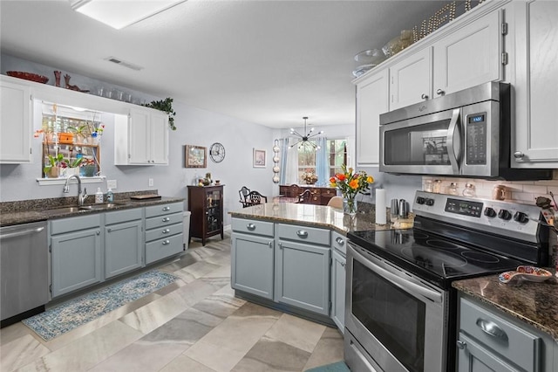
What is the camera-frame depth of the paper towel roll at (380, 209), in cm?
236.9
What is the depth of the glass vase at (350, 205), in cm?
271.1
